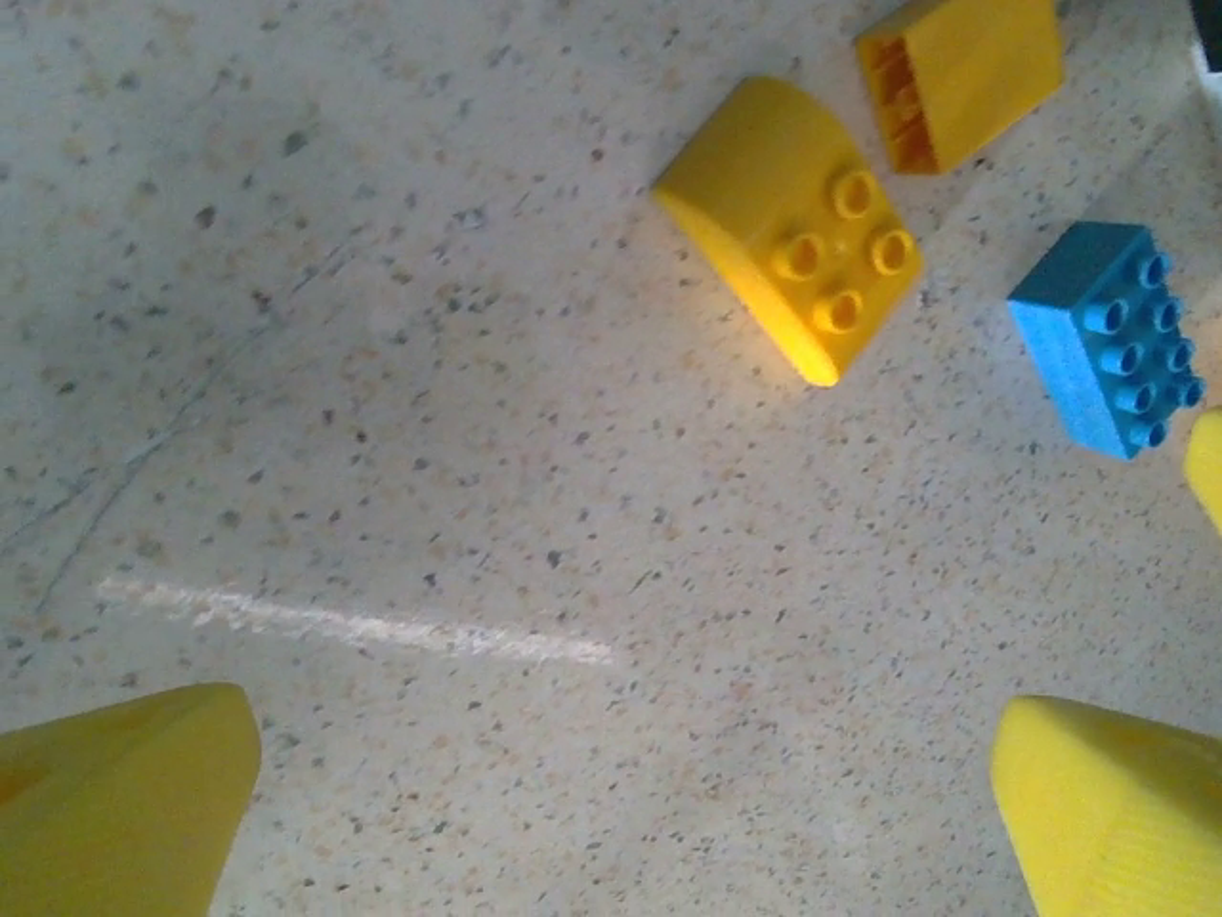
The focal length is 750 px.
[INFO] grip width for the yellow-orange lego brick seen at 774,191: 3.4 cm
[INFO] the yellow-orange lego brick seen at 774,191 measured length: 5.7 cm
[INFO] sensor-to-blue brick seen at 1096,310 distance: 18.6 cm
